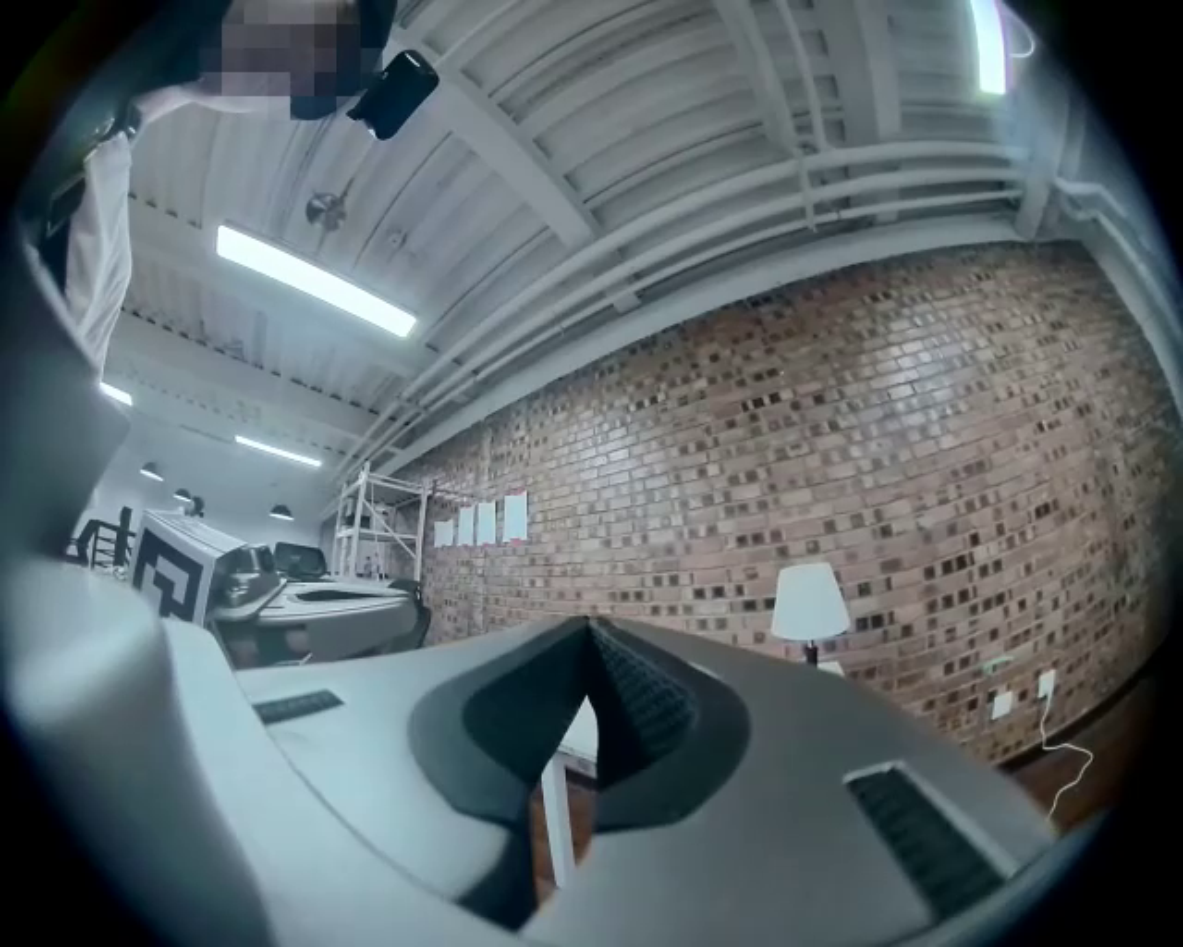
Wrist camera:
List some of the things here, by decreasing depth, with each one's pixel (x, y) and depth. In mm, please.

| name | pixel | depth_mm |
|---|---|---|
| white paper sheet | [442, 529] | 2041 |
| white paper sheet | [466, 515] | 1899 |
| white metal rack | [368, 505] | 1830 |
| white paper sheet | [487, 515] | 1771 |
| white paper sheet | [516, 509] | 1628 |
| white table lamp | [810, 605] | 530 |

